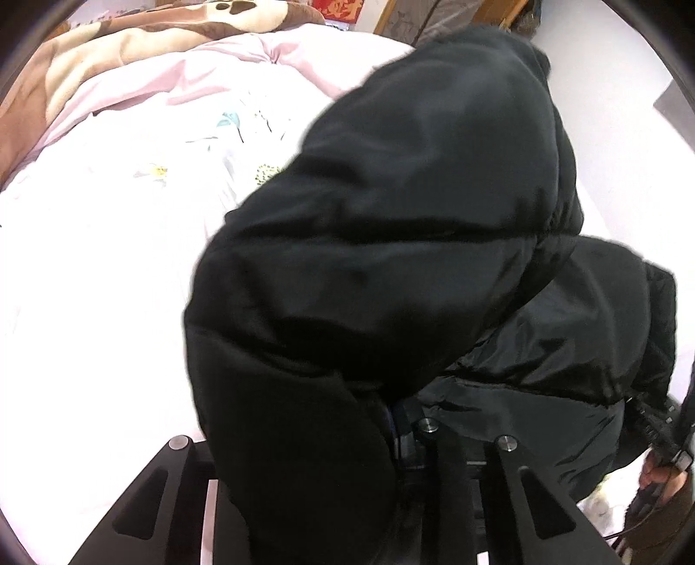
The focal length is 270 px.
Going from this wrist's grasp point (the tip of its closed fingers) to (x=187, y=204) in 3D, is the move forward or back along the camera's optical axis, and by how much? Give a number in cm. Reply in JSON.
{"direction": "forward", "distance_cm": 7.9}

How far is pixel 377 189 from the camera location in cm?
7.7

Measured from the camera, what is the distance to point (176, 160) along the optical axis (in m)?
0.24

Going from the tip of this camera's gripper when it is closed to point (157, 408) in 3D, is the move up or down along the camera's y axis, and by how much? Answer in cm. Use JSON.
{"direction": "down", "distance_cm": 4.9}

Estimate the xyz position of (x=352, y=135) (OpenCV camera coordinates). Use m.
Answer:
(0.003, -0.059, 0.081)

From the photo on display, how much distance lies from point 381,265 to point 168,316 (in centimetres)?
19.5

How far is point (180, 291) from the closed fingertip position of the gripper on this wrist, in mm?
161

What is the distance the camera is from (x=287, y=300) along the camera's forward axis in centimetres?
7.8

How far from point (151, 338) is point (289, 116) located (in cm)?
33.3

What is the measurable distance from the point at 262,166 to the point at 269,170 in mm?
10

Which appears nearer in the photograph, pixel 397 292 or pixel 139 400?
pixel 397 292

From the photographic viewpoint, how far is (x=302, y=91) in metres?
0.35

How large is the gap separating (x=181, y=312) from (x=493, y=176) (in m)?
0.23

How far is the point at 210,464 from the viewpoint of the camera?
0.06 meters

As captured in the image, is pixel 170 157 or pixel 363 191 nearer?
pixel 363 191

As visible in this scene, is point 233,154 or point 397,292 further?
point 233,154

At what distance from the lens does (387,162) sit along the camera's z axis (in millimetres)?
77

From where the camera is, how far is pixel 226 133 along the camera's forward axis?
0.808 feet

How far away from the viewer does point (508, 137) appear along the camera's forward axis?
72mm

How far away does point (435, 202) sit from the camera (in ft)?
0.25

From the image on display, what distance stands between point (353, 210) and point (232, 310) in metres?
0.05

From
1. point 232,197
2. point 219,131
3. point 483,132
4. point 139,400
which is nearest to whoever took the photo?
point 483,132

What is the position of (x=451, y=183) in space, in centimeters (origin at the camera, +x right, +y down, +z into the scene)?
(3.5, -3.9, 7.6)

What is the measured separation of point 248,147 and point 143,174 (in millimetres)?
133

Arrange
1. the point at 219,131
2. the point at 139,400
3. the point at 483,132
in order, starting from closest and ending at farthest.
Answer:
the point at 483,132 < the point at 139,400 < the point at 219,131

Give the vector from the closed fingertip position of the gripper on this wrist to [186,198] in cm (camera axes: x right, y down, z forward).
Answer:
(-15.2, -13.5, 8.1)

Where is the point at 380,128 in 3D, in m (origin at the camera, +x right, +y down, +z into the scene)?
(0.013, -0.061, 0.078)
